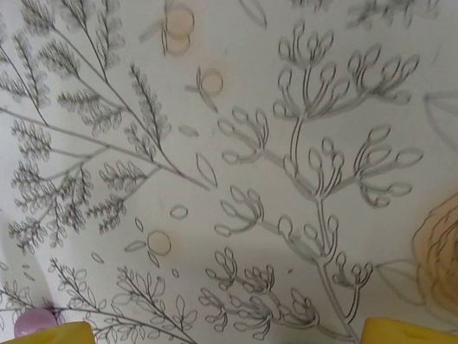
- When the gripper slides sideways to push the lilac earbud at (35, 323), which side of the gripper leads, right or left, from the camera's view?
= left
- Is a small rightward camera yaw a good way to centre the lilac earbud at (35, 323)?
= no
